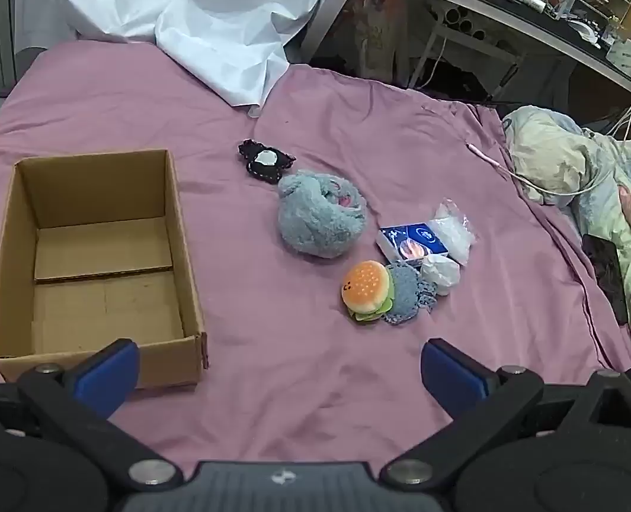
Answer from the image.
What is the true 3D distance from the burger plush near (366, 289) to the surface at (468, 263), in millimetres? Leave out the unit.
187
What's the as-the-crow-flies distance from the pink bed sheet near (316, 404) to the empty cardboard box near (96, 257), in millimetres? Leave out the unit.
254
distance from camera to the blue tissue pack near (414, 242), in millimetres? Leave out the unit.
486
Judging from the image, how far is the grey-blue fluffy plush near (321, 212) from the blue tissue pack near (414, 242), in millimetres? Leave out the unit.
122
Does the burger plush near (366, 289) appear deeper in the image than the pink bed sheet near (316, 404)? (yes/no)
yes
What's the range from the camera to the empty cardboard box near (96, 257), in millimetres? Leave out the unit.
400
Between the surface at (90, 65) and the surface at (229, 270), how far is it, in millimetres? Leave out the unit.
450
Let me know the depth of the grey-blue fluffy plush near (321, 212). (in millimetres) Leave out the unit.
429
